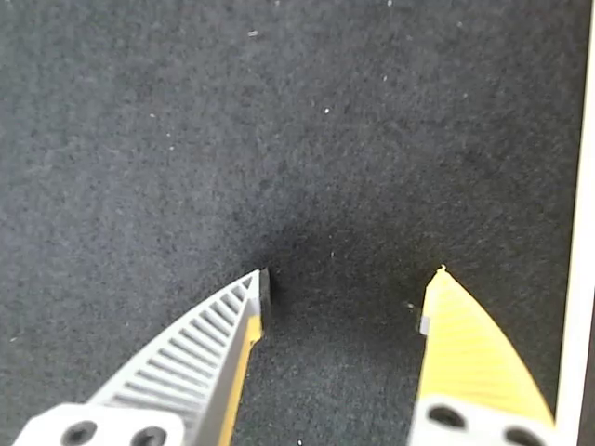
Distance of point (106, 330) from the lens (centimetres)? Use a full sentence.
From where the picture was taken, point (106, 330) is about 16.7 cm away.
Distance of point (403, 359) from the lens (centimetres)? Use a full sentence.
From where the picture was taken, point (403, 359) is about 15.6 cm away.
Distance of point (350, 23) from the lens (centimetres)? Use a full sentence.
From where the picture was taken, point (350, 23) is about 13.8 cm away.
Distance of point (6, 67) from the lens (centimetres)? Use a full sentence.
From where the picture was taken, point (6, 67) is about 15.4 cm away.
